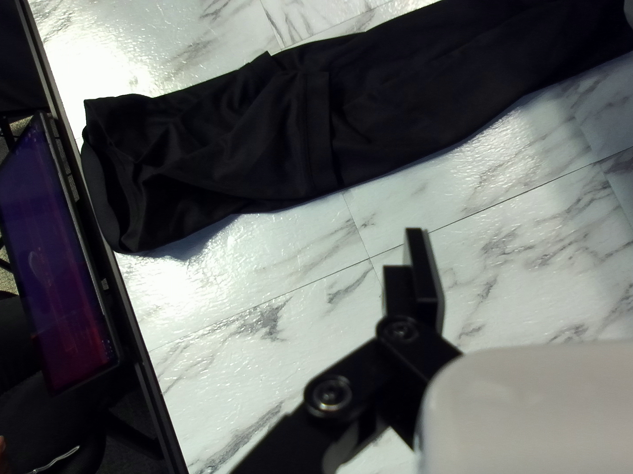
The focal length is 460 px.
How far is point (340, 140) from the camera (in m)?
0.579
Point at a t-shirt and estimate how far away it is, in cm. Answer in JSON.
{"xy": [374, 105], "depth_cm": 59.0}
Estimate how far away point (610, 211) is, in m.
0.563
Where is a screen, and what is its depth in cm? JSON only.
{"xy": [54, 255], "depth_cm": 63.5}
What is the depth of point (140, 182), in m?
0.563
